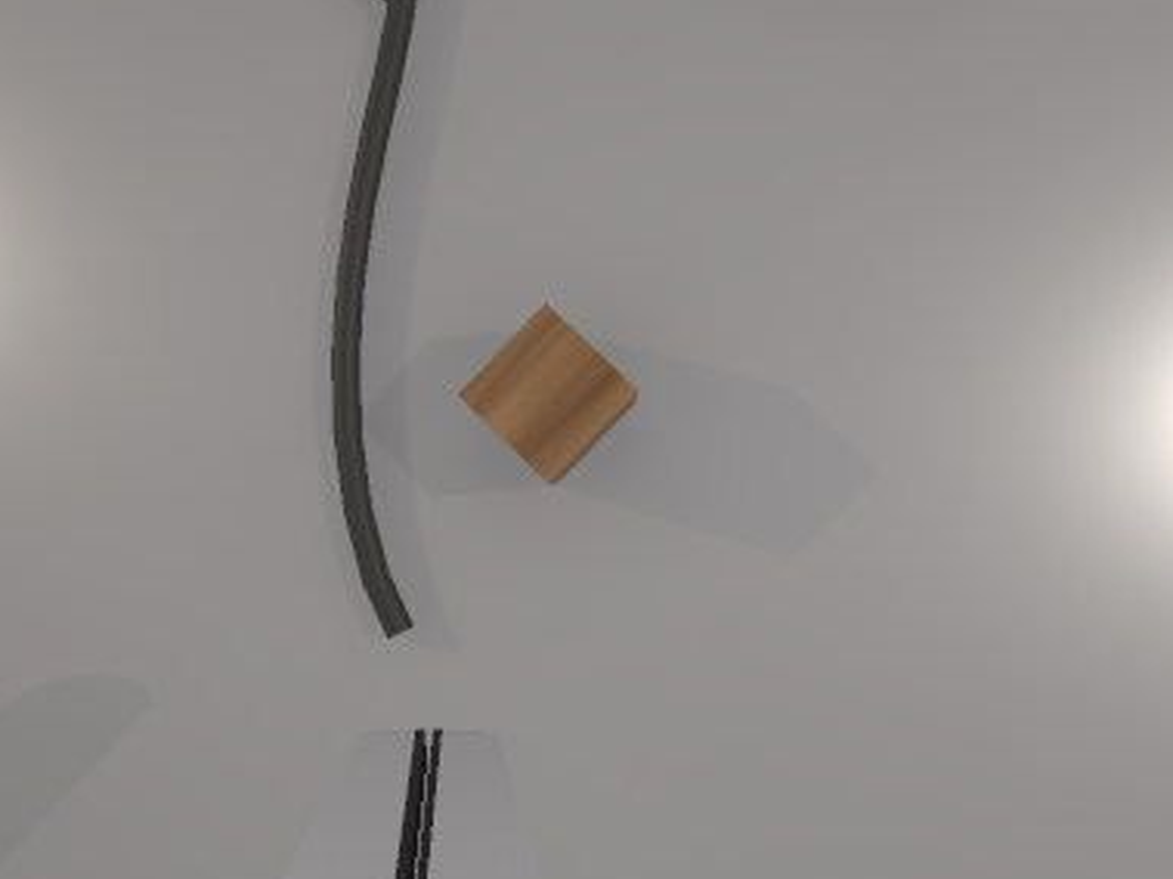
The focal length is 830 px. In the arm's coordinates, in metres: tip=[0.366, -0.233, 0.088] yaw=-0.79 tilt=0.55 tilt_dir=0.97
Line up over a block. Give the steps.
Block: at (549, 394)
Going straight down, the gripper lands at: (505, 639)
Error right in the image: about 0.012 m
Error up in the image: about 0.055 m
Image right, in the arm's axes = (cos(yaw), sin(yaw)) = (cos(-0.79), sin(-0.79)) = (0.704, -0.710)
Image up, in the arm's axes = (-sin(yaw), cos(yaw)) = (0.710, 0.704)
Move = error right * image right + error up * image up = 0.012 * (0.704, -0.710) + 0.055 * (0.710, 0.704) = (0.047, 0.030) m
New position = tip + move = (0.366, -0.233) + (0.047, 0.030) = (0.413, -0.203) m
Distance to move = sqrt(0.047^2 + 0.030^2) = 0.056 m
Lined up before the move (within 0.02 m)? 0.056 >= 0.02, so no
